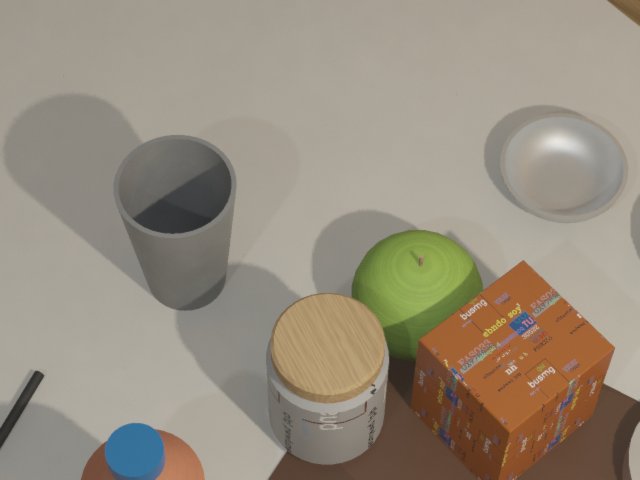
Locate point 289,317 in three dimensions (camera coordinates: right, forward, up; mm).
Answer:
(-17, 945, -44)

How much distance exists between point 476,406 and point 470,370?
2.0 centimetres

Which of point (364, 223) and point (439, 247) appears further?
point (364, 223)

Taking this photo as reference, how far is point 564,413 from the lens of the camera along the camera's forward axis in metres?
0.968

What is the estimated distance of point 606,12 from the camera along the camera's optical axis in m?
1.188

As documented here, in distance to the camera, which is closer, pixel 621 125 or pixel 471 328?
pixel 471 328

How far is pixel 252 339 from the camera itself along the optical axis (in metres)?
1.050

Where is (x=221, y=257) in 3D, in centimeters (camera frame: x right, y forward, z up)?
(-6.1, 101.9, -1.1)

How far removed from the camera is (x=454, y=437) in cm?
98.9

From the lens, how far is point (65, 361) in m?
1.041

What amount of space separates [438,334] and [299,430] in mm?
100

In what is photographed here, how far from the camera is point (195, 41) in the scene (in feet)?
3.847

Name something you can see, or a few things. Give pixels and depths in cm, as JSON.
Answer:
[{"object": "box", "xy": [509, 375], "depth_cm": 93.2}, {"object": "jar", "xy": [327, 378], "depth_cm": 92.5}]

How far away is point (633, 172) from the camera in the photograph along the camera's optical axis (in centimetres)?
111.7

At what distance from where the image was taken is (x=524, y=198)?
1096 mm

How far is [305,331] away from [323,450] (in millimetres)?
84

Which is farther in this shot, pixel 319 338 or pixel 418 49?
pixel 418 49

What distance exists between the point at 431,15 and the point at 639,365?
0.305m
